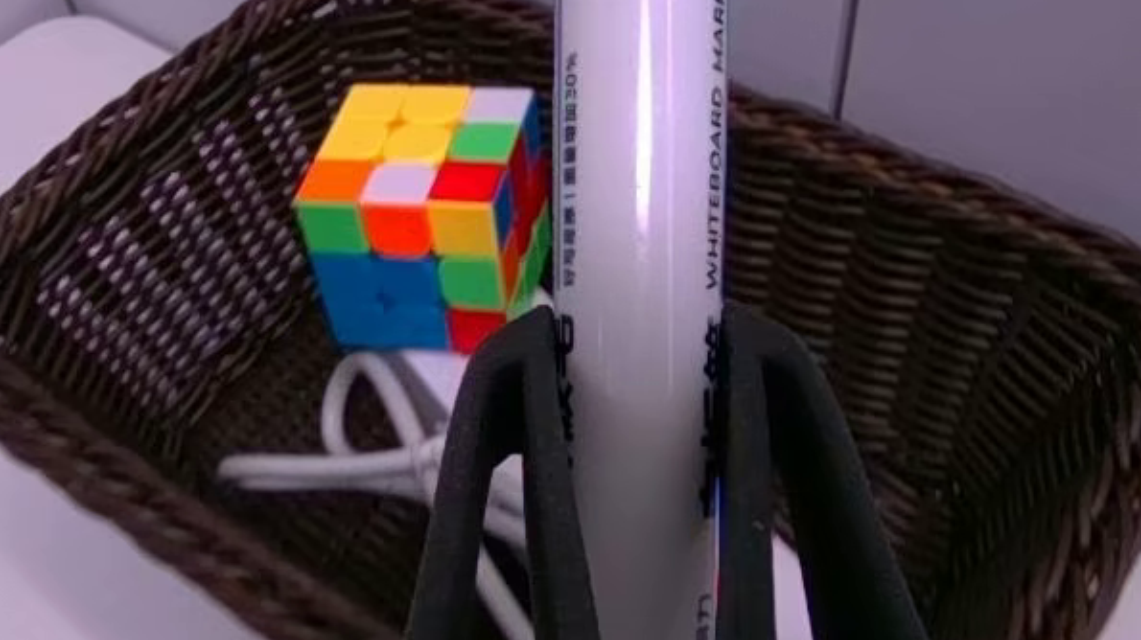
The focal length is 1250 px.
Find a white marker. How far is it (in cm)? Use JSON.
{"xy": [641, 248], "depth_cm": 11.6}
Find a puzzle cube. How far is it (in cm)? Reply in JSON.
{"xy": [424, 213], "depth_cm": 32.7}
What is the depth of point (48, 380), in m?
0.349
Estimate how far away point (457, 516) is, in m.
0.097
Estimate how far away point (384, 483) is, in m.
0.338
